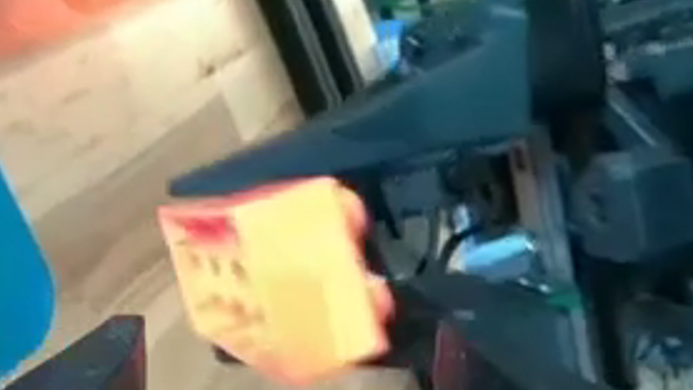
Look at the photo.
Q1. quick q: point column 611, row 63 under 0.35 m from the cam? Format: JSON
A1. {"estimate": true}

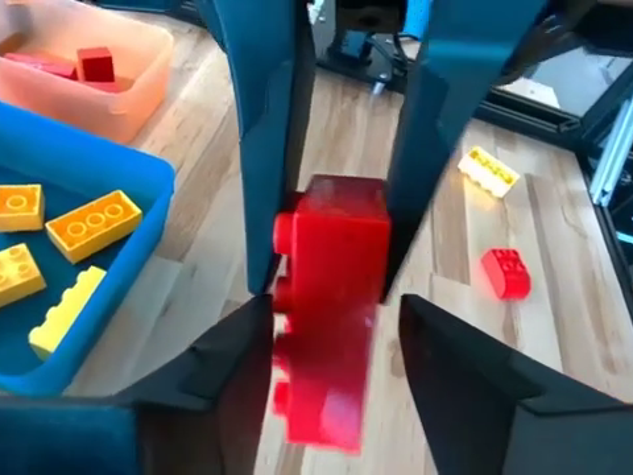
Q2. quick q: point column 599, row 292 under 0.9 m from the cam? Format: JSON
A2. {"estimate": true}

